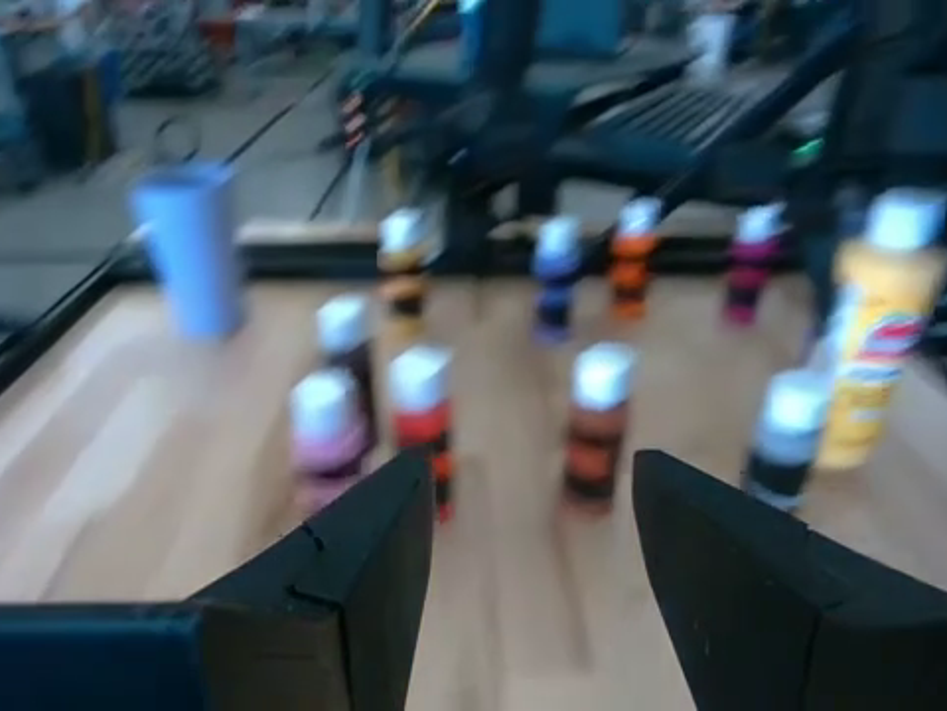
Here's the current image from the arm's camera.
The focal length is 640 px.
Is it false or true that the large yellow white-capped bottle near (890, 265) lies on the side of the white cap near (604, 366) opposite the left?
Options: false | true

true

If the large yellow white-capped bottle near (890, 265) got shoved away from the white cap near (604, 366), would it move to the right from the camera's view?
Options: no | yes

yes

